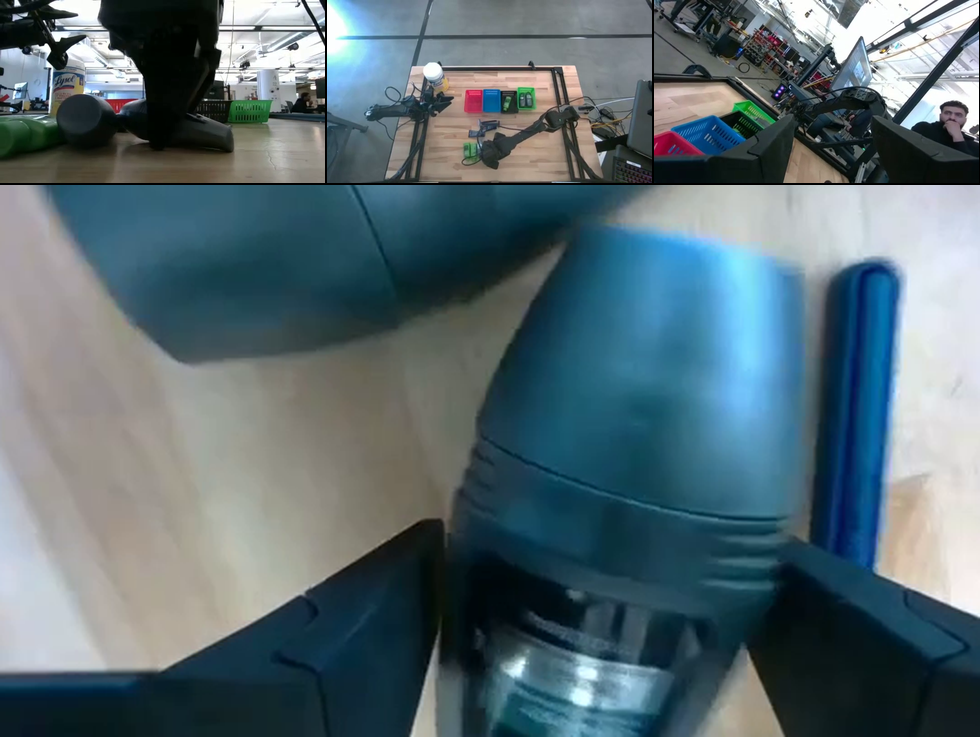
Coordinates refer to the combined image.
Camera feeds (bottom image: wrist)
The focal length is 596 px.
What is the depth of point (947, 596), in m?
0.117
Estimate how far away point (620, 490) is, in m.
0.073
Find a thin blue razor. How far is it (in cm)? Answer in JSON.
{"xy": [864, 408], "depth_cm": 10.1}
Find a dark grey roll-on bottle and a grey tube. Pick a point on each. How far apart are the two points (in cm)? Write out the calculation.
Dark grey roll-on bottle: at (635, 436), depth ~ 7.3 cm
Grey tube: at (326, 217), depth ~ 7.3 cm
Difference across the image ~ 4.7 cm
Depth difference = 7.3 - 7.3 = 0.0 cm
Total distance = sqrt(difference across the image**2 + depth difference**2) = sqrt(4.7**2 + 0.0**2) = 4.7 cm
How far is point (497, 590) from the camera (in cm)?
7.9
